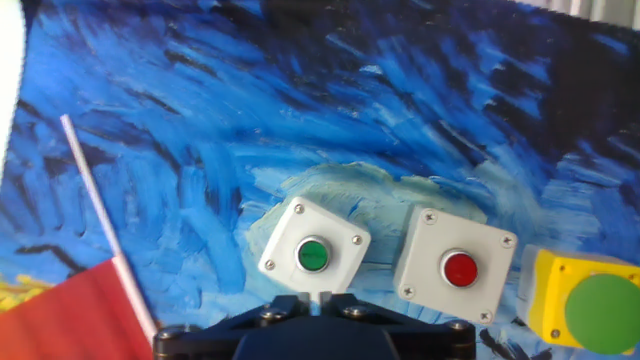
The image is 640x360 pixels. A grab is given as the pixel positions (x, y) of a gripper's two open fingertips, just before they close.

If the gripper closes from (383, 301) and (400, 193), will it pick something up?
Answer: No

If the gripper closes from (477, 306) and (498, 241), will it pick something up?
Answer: No

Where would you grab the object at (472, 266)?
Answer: [[395, 244], [508, 279]]

